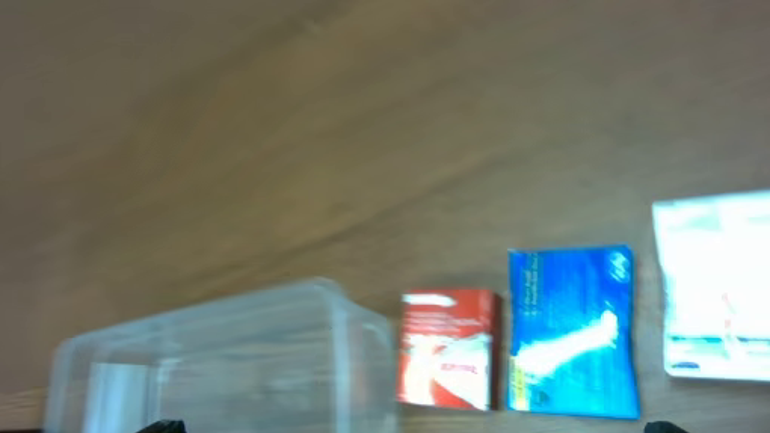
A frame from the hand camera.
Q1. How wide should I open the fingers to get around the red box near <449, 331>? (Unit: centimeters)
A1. roughly 7.2 cm

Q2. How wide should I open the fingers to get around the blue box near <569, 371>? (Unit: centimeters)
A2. roughly 7.4 cm

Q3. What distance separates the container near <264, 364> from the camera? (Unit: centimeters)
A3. 47.2 cm from the camera.

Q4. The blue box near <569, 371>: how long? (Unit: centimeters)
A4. I'd say 11.0 cm.

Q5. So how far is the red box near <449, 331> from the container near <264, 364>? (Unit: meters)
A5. About 0.205 m, straight-line.

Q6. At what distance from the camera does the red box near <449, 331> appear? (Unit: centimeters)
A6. The depth is 36.6 cm.

